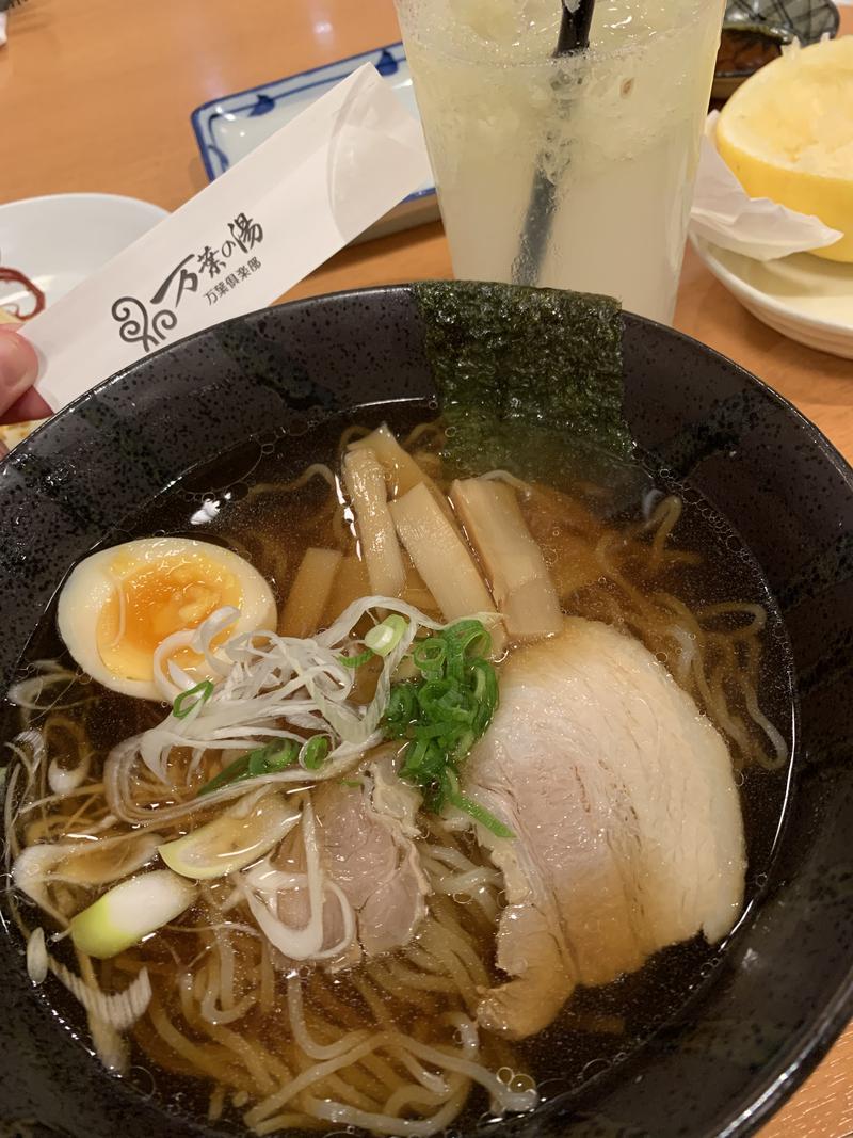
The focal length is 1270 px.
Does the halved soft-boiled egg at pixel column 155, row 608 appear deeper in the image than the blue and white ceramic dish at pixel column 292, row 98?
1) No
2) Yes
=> 1) No
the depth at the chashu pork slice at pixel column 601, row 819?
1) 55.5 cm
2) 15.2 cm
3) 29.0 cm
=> 3) 29.0 cm
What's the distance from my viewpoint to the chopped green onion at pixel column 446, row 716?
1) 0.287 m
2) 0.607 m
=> 1) 0.287 m
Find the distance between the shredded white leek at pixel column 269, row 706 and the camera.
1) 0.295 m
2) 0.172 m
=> 1) 0.295 m
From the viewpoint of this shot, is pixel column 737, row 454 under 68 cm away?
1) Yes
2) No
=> 1) Yes
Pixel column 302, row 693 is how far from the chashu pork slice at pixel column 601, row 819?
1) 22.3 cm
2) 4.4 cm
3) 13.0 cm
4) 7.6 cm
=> 4) 7.6 cm
